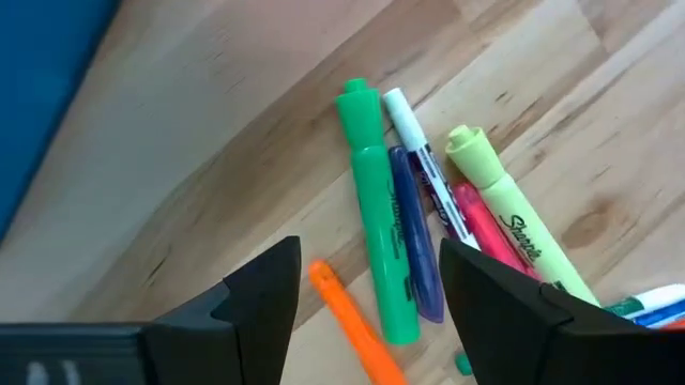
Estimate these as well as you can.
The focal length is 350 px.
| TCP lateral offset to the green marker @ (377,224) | 0.4 cm to the right |
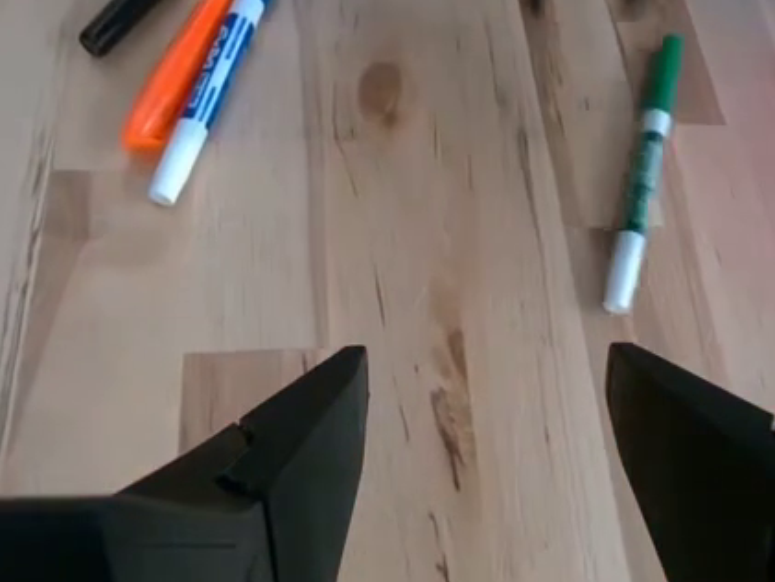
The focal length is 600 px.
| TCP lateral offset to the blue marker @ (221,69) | 8.8 cm to the left |
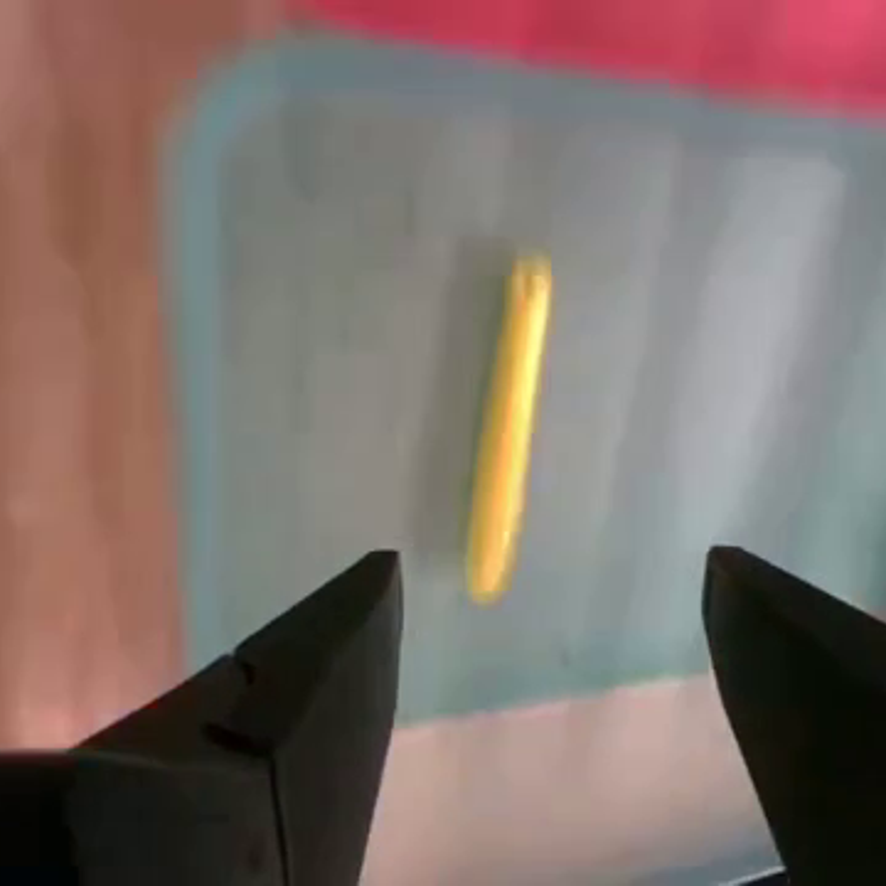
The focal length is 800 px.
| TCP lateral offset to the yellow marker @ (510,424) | 0.5 cm to the left |
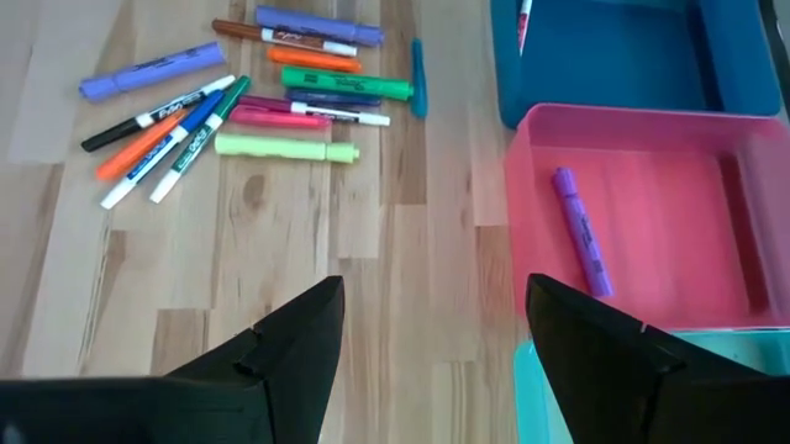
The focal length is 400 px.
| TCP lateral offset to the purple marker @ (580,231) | 15.1 cm to the right |
